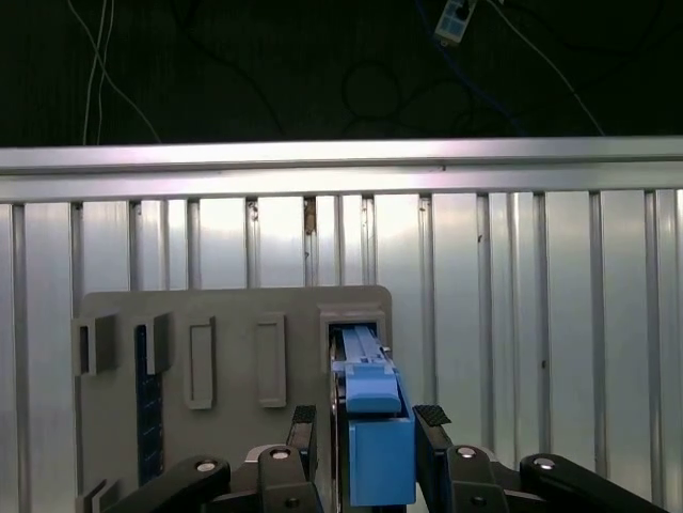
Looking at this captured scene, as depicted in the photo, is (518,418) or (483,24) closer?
(518,418)

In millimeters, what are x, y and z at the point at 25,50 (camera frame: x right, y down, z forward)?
(-836, -560, 1116)

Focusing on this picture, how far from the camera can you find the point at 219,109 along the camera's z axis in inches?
43.90

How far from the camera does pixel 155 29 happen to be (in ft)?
3.650

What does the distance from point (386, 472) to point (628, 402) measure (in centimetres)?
25.4

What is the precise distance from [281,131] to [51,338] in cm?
91.9

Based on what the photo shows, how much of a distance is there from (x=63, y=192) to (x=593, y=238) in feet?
1.208

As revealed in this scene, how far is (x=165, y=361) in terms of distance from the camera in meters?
0.273

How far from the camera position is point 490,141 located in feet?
0.954

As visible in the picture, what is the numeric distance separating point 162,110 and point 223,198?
0.978 metres

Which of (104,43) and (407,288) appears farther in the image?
(104,43)

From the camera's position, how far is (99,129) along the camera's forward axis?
3.660 feet

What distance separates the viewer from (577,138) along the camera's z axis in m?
0.292

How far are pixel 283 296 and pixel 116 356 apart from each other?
0.117 meters

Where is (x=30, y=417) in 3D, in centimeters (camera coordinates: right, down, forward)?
(-21.1, 10.6, 28.6)

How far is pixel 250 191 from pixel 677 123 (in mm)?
1327

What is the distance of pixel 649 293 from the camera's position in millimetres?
294

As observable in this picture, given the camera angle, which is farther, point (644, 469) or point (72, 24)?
point (72, 24)

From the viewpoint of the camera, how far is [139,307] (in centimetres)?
28.0

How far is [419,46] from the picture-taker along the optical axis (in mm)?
1119

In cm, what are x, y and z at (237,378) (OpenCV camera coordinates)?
(-6.7, 7.8, 27.9)
